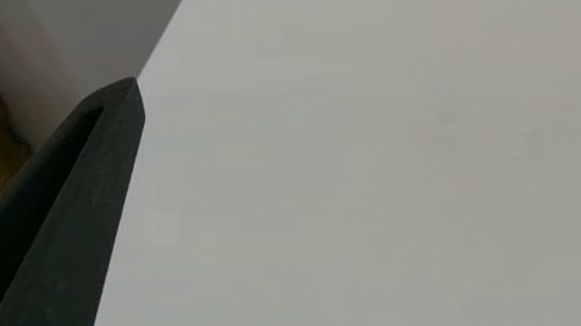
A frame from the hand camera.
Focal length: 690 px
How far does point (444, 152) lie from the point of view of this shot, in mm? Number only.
385
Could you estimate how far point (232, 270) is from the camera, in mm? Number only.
360
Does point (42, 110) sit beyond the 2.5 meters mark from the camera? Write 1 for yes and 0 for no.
0
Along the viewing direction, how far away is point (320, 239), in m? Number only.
0.361
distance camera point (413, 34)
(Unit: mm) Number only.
460
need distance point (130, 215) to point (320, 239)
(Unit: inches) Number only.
4.4
